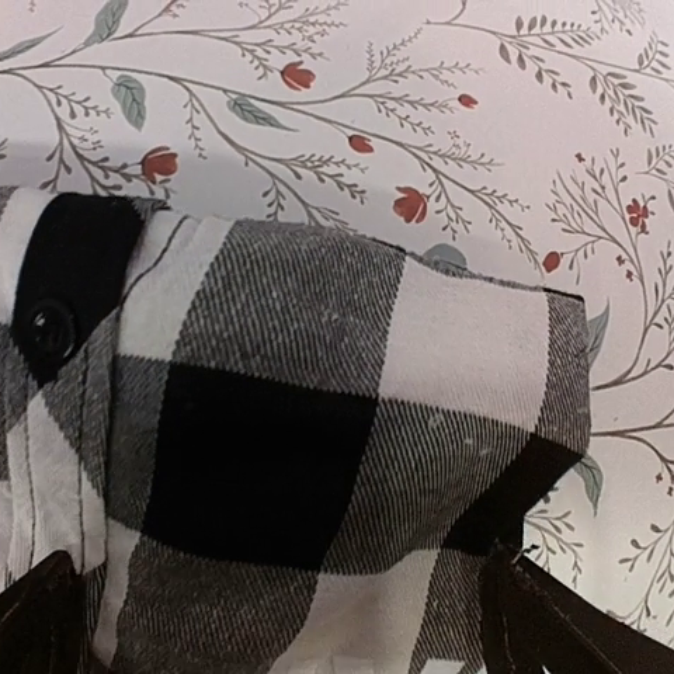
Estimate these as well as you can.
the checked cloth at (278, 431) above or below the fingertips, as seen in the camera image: above
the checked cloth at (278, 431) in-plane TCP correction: 0 millimeters left, 35 millimeters up
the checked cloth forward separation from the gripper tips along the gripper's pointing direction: 7 millimeters
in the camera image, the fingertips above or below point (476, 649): above
